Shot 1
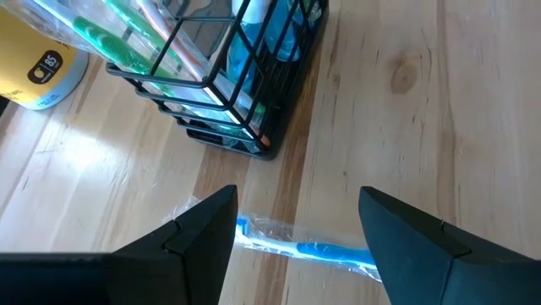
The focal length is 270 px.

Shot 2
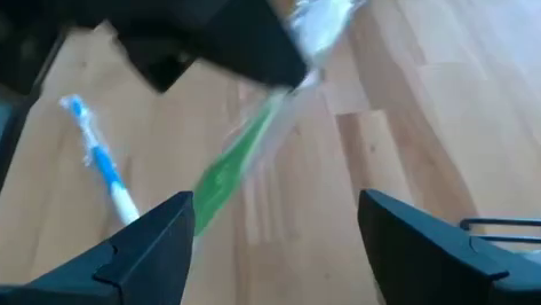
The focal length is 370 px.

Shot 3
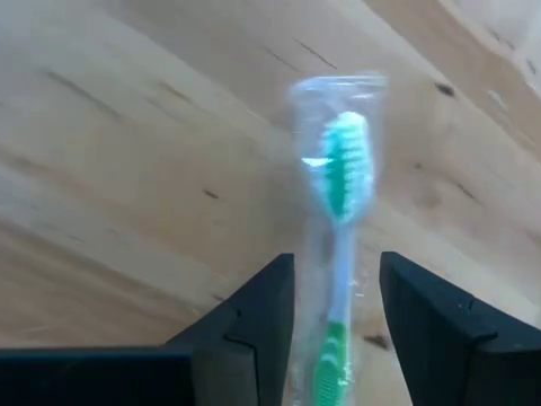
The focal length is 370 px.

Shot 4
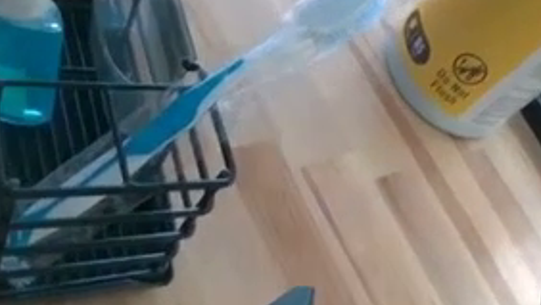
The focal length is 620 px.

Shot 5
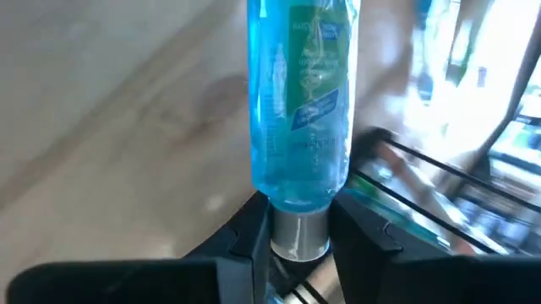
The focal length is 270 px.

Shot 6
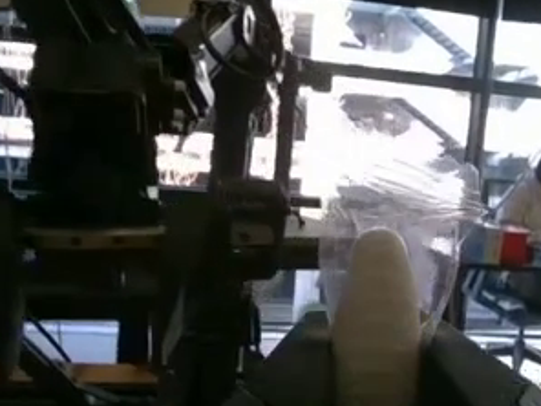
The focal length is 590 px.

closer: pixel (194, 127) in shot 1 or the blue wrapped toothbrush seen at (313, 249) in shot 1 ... blue wrapped toothbrush seen at (313, 249) in shot 1
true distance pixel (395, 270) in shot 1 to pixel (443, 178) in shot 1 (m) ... 0.118
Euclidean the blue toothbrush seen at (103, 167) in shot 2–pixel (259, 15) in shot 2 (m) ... 0.248
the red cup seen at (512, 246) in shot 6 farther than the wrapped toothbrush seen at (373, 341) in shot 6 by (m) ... 2.071
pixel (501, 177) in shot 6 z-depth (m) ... 3.567
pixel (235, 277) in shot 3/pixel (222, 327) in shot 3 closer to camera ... pixel (222, 327) in shot 3
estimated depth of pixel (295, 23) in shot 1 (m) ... 0.206
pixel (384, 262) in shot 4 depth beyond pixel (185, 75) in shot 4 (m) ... 0.104
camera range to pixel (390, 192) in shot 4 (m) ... 0.381
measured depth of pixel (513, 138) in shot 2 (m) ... 0.316
